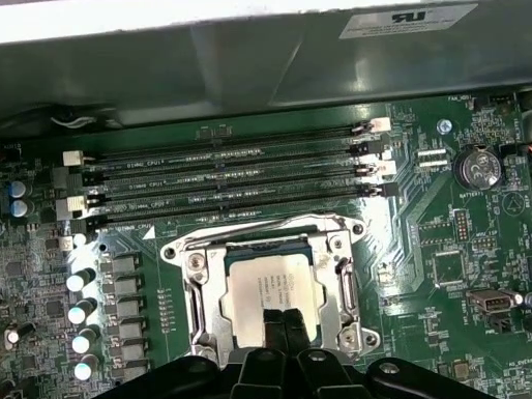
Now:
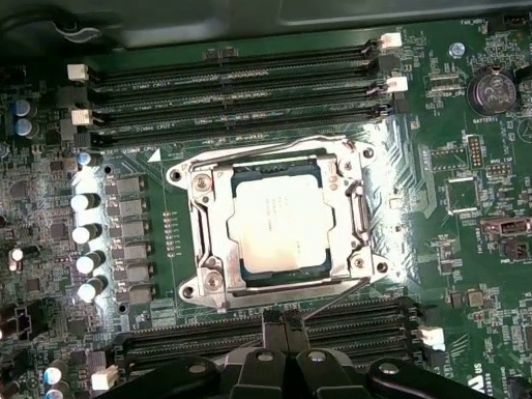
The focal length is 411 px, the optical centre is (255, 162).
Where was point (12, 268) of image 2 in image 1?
[8, 347]
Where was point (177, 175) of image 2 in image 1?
[171, 252]
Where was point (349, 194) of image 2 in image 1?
[339, 270]
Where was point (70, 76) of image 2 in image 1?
[66, 162]
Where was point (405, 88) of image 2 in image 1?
[394, 170]
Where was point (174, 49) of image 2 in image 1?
[168, 127]
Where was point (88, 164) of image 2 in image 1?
[83, 243]
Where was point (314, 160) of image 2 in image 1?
[305, 238]
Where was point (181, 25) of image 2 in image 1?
[175, 108]
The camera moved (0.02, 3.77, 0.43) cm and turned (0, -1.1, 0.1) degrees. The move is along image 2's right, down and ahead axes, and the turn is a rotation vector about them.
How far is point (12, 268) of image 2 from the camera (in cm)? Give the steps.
Same point in image 1: (8, 347)
Lens distortion: small
With the camera's turn undone = (8, 347) rotated by (0, 1.1, -0.1) degrees = (19, 345)
Disparity in y = 345 − 268 = 77 px
Pixels from centre = 345 − 162 = 183 px
Depth = (focal length × move down − pixels from centre × move ahead) / disparity = (411 × 3.77 − 183 × 0.43) / 77 = (1549.47 − 78.69) / 77 = 1470.78 / 77 = 19.1 cm
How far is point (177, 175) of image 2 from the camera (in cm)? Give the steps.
Same point in image 1: (171, 252)
Lens distortion: small
With the camera's turn undone = (171, 252) rotated by (0, 1.1, -0.1) degrees = (179, 252)
Disparity in y = 252 − 175 = 77 px
Pixels from centre = 252 − 162 = 90 px
Depth = (focal length × move down − pixels from centre × move ahead) / disparity = (411 × 3.77 − 90 × 0.43) / 77 = (1549.47 − 38.7) / 77 = 1510.77 / 77 = 19.6 cm
